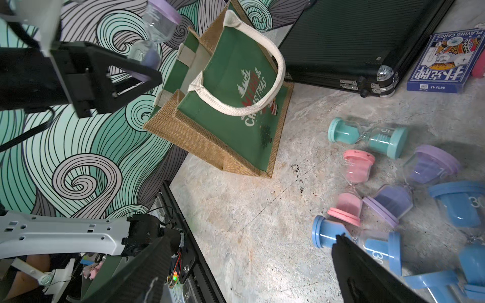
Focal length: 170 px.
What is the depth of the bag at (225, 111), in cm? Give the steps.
Physical span ≈ 28.9 cm
Endpoints: (203, 159), (261, 34)
Span in the image = √((261 − 203)² + (159 − 34)²) = 138 px
Depth = focal length × physical span ÷ span in the image = 170 × 28.9 ÷ 138 = 35.6 cm
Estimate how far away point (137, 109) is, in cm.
61.1
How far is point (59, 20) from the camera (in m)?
0.170
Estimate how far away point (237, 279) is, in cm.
34.2
